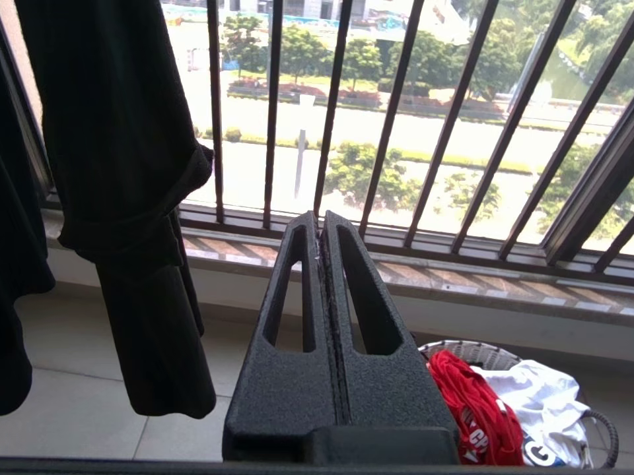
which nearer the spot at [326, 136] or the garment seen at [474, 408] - the garment seen at [474, 408]
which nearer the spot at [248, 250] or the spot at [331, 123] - the spot at [331, 123]
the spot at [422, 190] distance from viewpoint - 1.104m
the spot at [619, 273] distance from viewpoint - 1.216m
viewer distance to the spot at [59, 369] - 1.208m
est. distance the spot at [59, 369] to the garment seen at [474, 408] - 1.125m
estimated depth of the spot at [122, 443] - 1.080m
